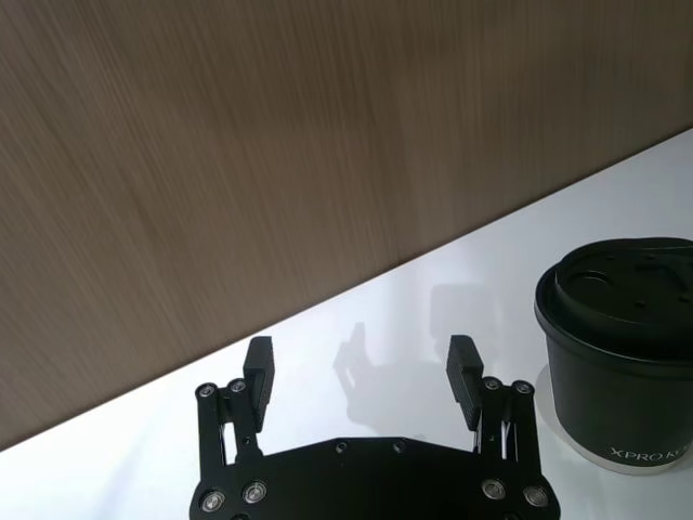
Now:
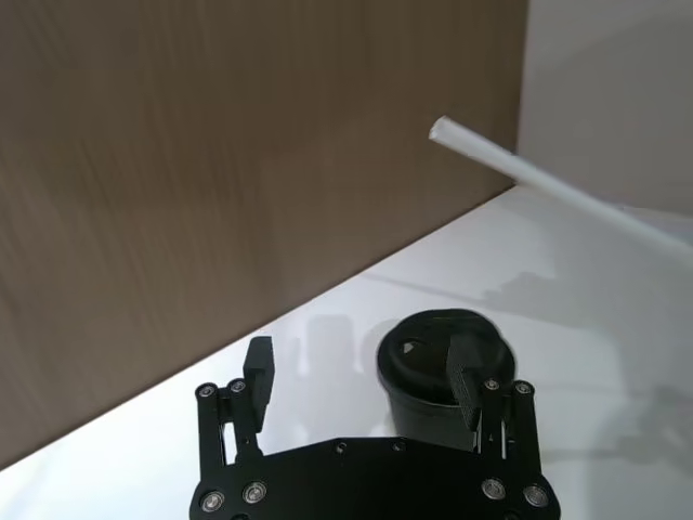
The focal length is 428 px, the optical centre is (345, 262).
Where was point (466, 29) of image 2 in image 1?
out of view
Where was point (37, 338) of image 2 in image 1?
[144, 271]
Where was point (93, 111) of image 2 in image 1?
[190, 33]
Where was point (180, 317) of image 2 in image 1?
[278, 261]
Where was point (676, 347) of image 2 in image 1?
out of view
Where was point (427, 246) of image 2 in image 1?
[552, 196]
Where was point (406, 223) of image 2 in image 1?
[528, 168]
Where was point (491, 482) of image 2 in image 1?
on the gripper
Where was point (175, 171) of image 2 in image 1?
[273, 101]
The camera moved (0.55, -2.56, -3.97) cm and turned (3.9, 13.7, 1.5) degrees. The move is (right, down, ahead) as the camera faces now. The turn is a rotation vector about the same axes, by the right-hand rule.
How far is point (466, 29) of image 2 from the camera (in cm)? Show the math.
In image 1: out of view, so can't triangulate
Estimated depth ≈ 53.6 cm
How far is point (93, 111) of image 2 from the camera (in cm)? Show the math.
In image 1: (190, 33)
Lens distortion: small
Corrected for the turn = (190, 33) rotated by (-3.9, -13.7, -1.5) degrees = (63, 49)
Disparity in y = 49 - 111 = -62 px
Pixels from centre = 49 - 262 = -213 px
Depth = (focal length × move down - pixels from centre × move ahead) / disparity = (428 × (-2.56) - (-213) × (-3.97)) / (-62) = (-1095.68 - 845.61) / (-62) = -1941.29 / (-62) = 31.3 cm
